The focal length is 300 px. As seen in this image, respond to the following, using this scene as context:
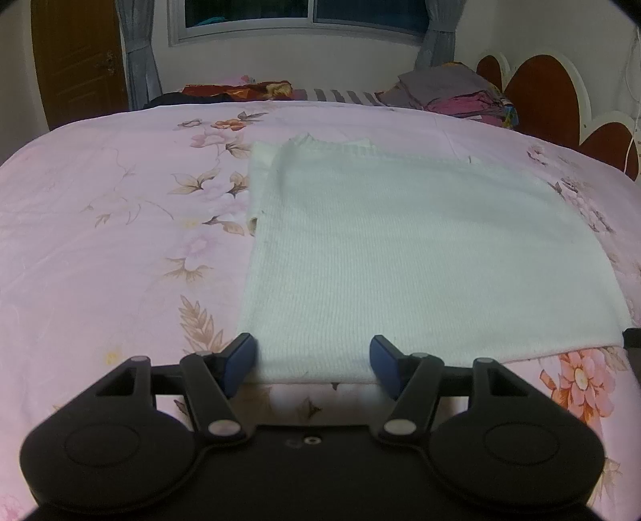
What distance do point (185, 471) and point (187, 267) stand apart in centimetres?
16.7

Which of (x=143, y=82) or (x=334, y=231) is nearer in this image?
(x=334, y=231)

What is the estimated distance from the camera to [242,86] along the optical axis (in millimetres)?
1211

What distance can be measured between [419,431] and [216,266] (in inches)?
6.60

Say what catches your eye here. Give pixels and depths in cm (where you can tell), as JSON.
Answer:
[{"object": "pink floral bedspread", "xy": [100, 240], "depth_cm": 20.1}, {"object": "red scalloped headboard", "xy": [557, 104]}, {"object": "white knit garment", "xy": [408, 256], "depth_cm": 20.4}, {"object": "wooden door", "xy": [76, 60]}]

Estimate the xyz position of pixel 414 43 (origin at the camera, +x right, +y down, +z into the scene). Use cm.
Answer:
(63.0, -146.3, 139.7)

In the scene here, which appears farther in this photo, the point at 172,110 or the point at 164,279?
the point at 172,110

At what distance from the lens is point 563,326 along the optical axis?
164 millimetres

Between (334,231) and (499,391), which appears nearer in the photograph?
(499,391)

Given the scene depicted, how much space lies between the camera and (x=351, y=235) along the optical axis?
0.710 feet

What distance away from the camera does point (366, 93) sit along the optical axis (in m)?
1.566

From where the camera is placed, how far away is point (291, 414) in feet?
0.448

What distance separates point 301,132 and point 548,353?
0.353 metres

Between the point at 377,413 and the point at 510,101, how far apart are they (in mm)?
1814

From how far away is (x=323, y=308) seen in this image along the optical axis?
172 millimetres

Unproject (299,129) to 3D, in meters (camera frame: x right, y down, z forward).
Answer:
(-0.022, -0.188, 0.357)

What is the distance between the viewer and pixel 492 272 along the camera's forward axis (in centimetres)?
19.9

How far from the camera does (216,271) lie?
0.191 meters
